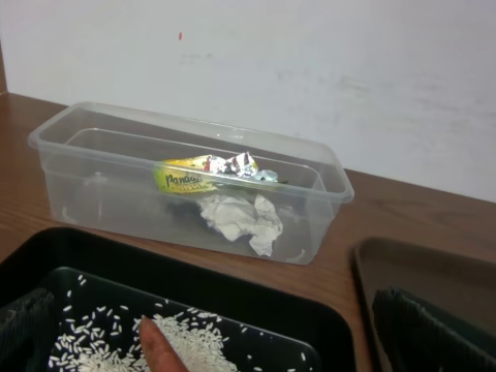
fingertip plane to the brown tray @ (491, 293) = 8.3 inches
the brown tray left-right offset from the fingertips = 12.2 inches right
